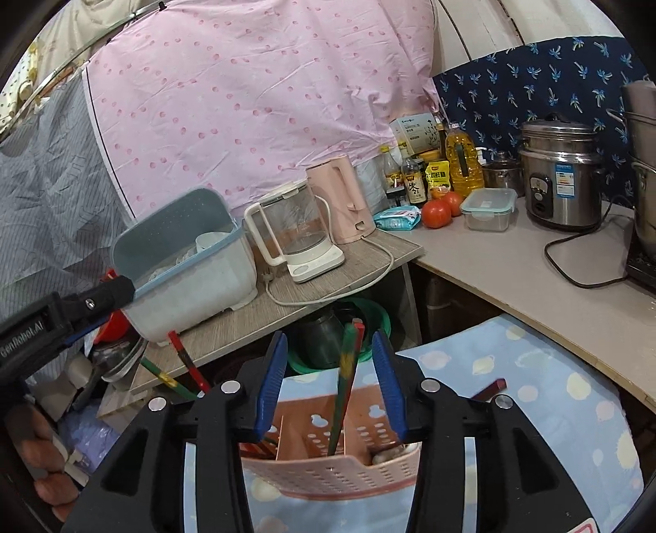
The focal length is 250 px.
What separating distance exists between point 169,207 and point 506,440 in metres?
0.739

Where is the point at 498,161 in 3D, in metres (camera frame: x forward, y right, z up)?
(0.665, 0.578, 0.391)

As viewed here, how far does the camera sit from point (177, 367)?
46.4 cm

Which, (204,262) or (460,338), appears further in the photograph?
(204,262)

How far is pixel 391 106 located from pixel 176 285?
97.4 centimetres

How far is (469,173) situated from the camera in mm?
652

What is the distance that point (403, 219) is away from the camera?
725mm

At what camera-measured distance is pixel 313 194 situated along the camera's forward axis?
0.614m

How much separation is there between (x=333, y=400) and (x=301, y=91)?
34.16 inches

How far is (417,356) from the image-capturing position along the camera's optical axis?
0.385 metres

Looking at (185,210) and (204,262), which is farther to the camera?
(185,210)

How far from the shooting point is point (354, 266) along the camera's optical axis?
1.932ft

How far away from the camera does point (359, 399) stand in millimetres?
206

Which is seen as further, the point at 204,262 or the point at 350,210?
the point at 350,210

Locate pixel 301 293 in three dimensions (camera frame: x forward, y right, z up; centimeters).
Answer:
(56.5, -6.3, -4.0)

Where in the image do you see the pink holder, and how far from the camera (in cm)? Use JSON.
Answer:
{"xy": [328, 471], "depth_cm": 16.5}

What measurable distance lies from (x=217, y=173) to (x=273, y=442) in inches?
28.96

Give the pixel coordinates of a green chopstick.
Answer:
(343, 386)

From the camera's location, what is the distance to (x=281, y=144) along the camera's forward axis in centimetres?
73.2
